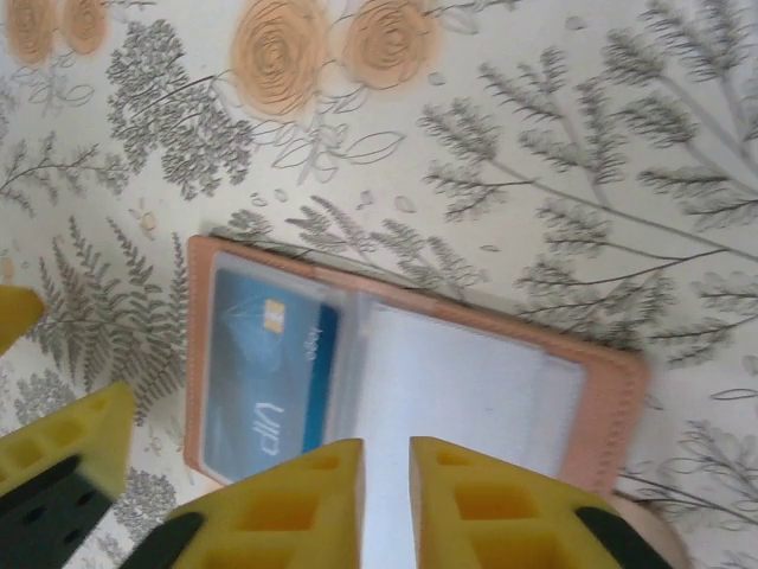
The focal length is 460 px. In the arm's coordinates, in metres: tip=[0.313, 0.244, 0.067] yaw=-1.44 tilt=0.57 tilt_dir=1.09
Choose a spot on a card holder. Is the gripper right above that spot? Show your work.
Card holder: pixel (543, 400)
Where the gripper would land: (464, 384)
Offset right in the picture ≈ 0.022 m
Offset up in the picture ≈ -0.003 m
Picture right, in the arm's axes = (cos(yaw), sin(yaw)) = (cos(-1.44), sin(-1.44)) = (0.130, -0.991)
Picture up, in the arm's axes = (-sin(yaw), cos(yaw)) = (0.991, 0.130)
Move = offset right * picture right + offset up * picture up = 0.022 * (0.130, -0.991) + (-0.003) * (0.991, 0.130) = (0.000, -0.022) m
Target = tip + move = (0.313, 0.244) + (0.000, -0.022) = (0.313, 0.222) m
Distance to move = sqrt(0.000^2 + (-0.022)^2) = 0.022 m
Lined up (within 0.02 m)? 0.022 >= 0.02, so no
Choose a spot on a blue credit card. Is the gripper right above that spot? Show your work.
Blue credit card: pixel (272, 343)
Where the gripper would land: (464, 384)
Offset right in the picture ≈ -0.069 m
Offset up in the picture ≈ 0.007 m
Picture right, in the arm's axes = (cos(yaw), sin(yaw)) = (cos(-1.44), sin(-1.44)) = (0.130, -0.991)
Picture up, in the arm's axes = (-sin(yaw), cos(yaw)) = (0.991, 0.130)
Move = offset right * picture right + offset up * picture up = -0.069 * (0.130, -0.991) + 0.007 * (0.991, 0.130) = (-0.002, 0.069) m
Target = tip + move = (0.313, 0.244) + (-0.002, 0.069) = (0.311, 0.313) m
Distance to move = sqrt((-0.002)^2 + 0.069^2) = 0.069 m
Lined up (within 0.02 m)? 0.069 >= 0.02, so no
